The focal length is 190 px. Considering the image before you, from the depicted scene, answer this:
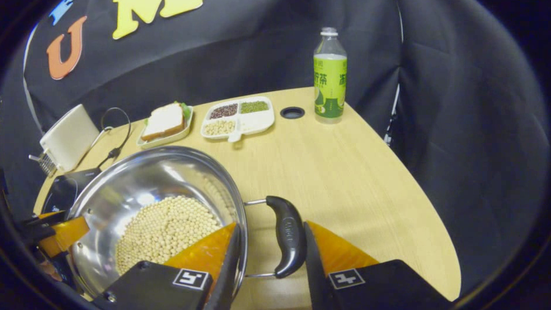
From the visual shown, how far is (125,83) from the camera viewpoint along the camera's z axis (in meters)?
0.495

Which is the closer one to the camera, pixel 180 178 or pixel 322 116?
pixel 180 178

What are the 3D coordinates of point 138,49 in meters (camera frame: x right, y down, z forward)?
(-0.483, -0.425, 0.432)

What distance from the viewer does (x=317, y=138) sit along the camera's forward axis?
340 millimetres

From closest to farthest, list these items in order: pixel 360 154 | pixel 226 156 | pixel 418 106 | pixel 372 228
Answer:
pixel 372 228
pixel 360 154
pixel 226 156
pixel 418 106

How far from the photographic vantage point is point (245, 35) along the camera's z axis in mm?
504

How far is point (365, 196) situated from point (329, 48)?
10.64 inches

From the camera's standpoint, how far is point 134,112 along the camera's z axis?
59.1 cm

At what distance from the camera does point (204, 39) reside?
486 millimetres

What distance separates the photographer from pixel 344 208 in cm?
22.1

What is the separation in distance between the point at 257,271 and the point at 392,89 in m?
0.857

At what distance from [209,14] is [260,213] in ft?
2.193

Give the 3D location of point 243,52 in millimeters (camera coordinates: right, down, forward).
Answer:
(-106, -393, 547)

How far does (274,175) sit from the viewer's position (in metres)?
0.284

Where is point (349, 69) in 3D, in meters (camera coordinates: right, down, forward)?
(0.282, -0.360, 0.604)

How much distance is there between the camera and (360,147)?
0.302 meters

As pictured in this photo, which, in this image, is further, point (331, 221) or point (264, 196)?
point (264, 196)

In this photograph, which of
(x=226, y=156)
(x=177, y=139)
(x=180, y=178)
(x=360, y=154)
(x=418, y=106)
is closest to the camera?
(x=180, y=178)

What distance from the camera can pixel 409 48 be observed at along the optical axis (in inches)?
17.62

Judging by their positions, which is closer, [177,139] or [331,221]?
[331,221]

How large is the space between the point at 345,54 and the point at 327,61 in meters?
0.040

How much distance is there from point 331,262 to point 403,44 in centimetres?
80.8

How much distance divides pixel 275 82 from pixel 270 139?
39.3 cm
